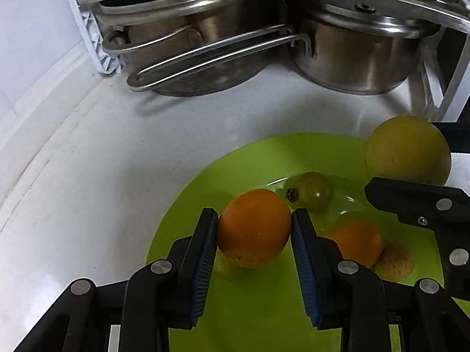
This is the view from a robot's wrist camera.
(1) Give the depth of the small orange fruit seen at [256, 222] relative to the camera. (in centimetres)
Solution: about 10.0 cm
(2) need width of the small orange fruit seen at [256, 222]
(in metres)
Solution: about 0.028 m
